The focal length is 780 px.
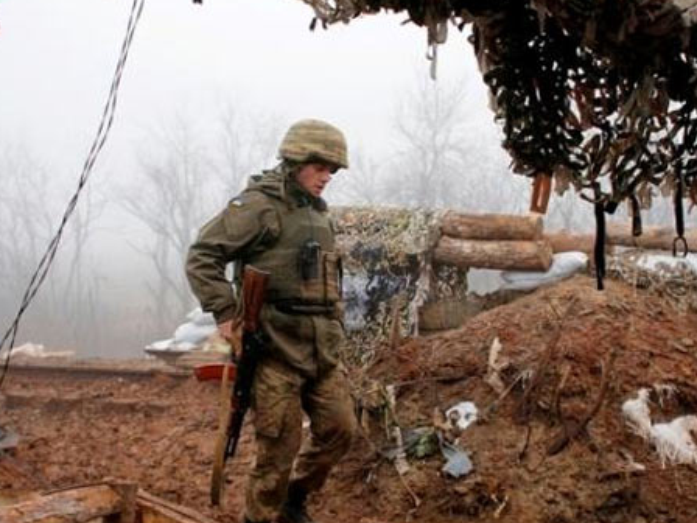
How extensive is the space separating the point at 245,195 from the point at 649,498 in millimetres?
3435

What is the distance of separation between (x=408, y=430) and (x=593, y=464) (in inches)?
56.3

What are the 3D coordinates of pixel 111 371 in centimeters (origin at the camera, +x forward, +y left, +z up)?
(1076, 325, -151)

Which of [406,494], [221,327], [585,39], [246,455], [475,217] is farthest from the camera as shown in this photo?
[475,217]

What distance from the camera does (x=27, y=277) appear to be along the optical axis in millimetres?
36517

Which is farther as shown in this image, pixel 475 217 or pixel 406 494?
pixel 475 217

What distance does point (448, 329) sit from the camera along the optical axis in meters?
8.38

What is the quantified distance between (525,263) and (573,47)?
5764mm

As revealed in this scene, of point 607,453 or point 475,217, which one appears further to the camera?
point 475,217

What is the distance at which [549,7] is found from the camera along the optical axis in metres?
2.25

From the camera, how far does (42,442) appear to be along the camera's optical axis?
24.0 ft

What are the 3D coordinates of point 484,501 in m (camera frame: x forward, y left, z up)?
(5.30, -0.93, -1.64)

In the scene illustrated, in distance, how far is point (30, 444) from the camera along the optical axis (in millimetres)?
7241

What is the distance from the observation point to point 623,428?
5.76m

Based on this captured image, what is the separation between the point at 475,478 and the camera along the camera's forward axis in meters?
5.48

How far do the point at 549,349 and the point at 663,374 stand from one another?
3.01ft

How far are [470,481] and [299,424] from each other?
1937 millimetres

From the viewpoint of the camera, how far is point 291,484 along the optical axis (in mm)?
4381

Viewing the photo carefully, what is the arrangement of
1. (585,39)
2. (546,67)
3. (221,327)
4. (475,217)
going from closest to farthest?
1. (585,39)
2. (546,67)
3. (221,327)
4. (475,217)

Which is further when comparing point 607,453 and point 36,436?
point 36,436

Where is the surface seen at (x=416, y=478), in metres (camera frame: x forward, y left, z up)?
(5.62, -0.49, -1.57)

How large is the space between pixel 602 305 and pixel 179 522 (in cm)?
502

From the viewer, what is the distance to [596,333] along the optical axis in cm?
659
